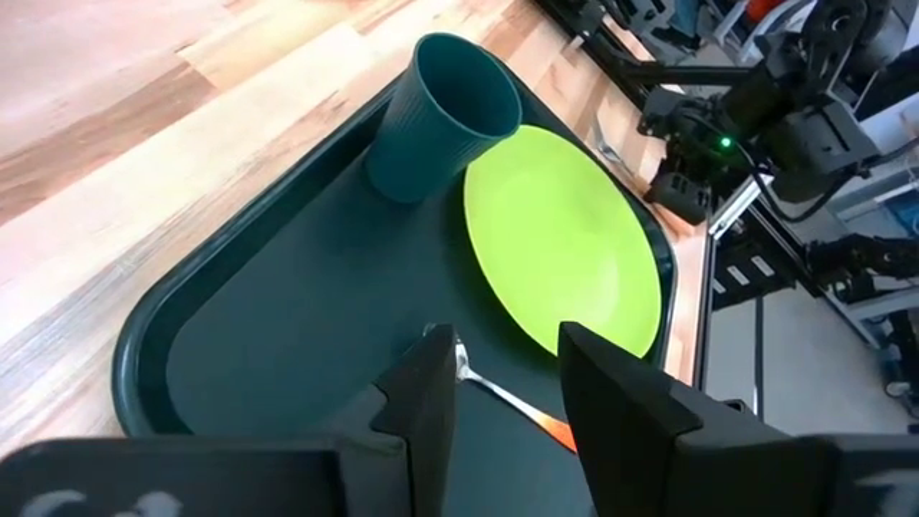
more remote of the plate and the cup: The plate
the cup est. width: 7 cm
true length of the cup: 12 cm
